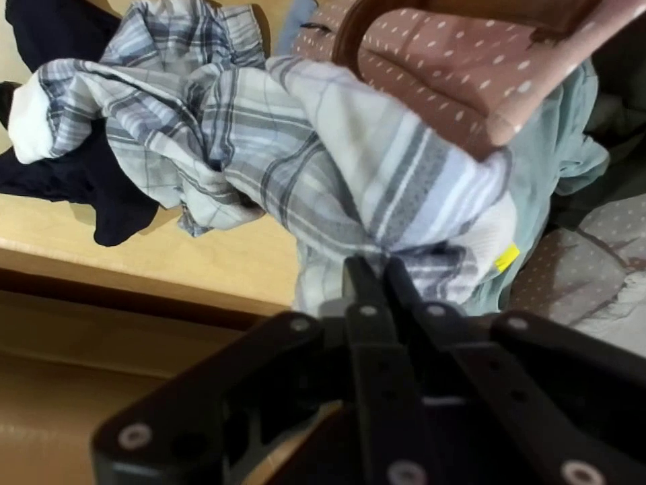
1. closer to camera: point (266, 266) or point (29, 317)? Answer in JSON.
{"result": "point (266, 266)"}
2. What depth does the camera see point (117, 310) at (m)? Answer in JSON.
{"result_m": 1.097}
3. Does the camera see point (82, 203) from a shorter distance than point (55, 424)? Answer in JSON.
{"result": true}
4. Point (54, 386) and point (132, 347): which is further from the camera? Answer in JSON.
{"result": "point (132, 347)"}
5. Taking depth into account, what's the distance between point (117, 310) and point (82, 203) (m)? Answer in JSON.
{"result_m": 0.571}
